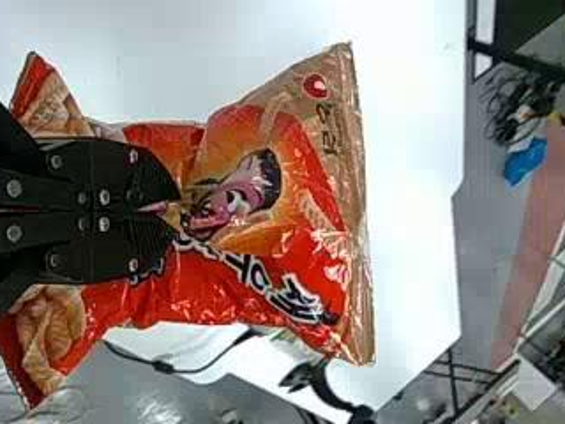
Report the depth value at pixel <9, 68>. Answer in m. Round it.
0.27 meters
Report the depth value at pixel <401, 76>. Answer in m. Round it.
0.47 meters
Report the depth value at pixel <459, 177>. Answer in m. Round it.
0.69 meters
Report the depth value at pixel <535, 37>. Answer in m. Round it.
1.86 meters
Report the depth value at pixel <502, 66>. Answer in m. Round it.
1.85 meters
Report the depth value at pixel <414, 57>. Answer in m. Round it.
0.46 meters
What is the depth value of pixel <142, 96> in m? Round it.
0.33 meters
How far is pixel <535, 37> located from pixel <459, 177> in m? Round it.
1.72 meters
